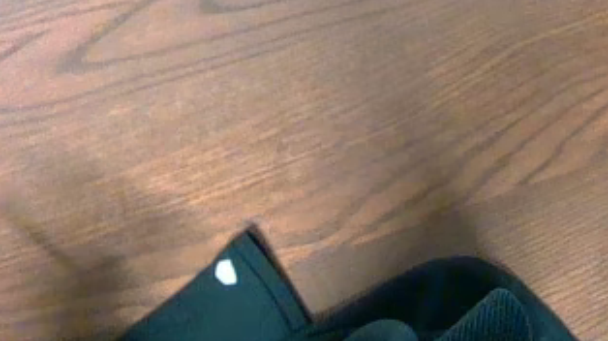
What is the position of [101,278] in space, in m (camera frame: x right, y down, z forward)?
(-0.162, 0.088, 0.531)

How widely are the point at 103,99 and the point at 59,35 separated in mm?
83

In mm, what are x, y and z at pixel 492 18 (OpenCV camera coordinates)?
(165, -132, 538)

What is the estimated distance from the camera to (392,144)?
51.9cm

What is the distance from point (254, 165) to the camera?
53.7 cm

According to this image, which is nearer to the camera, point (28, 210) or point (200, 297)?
point (200, 297)

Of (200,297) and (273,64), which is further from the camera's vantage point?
(273,64)

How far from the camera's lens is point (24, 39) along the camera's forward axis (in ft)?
2.047

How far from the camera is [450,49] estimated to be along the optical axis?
0.537 meters

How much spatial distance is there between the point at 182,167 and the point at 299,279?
0.462 ft

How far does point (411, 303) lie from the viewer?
468mm

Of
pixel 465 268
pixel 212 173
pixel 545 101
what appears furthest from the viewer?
pixel 212 173

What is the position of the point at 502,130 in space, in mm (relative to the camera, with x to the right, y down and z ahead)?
(163, -33, 503)

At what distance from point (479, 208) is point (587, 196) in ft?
0.283

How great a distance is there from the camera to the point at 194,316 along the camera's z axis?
0.502 metres

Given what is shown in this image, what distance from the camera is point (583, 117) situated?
19.41 inches

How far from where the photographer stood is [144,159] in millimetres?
559

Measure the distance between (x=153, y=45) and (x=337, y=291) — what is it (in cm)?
28.0

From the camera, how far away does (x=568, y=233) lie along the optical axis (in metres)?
0.465

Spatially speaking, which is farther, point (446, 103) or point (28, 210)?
point (28, 210)

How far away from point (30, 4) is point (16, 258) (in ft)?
0.796

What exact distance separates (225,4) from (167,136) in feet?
0.437

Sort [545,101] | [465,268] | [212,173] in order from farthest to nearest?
[212,173] → [545,101] → [465,268]
